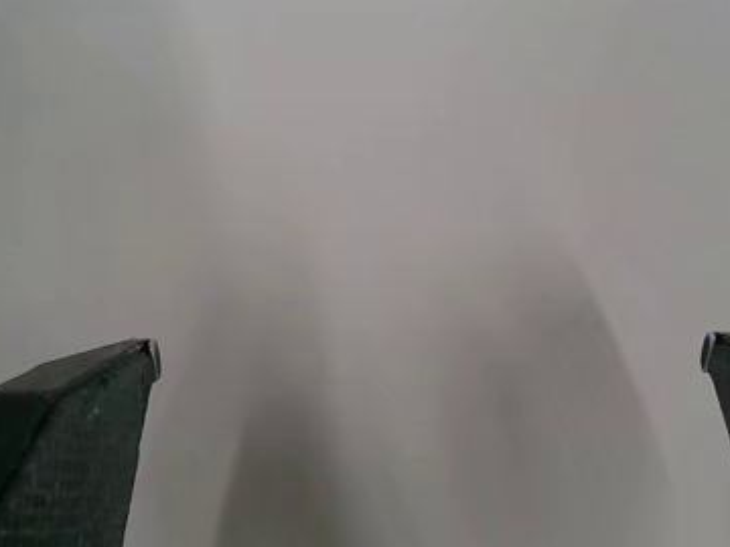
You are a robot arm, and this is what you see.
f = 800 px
Query: what depth is pixel (534, 406) at
Result: around 5.1 inches
Query: Distance of pixel (80, 361) relative to pixel (341, 396)?
Result: around 1.9 inches
Query: Quick one: how much further out is pixel (341, 396) than pixel (102, 493)?
Result: around 1.8 inches
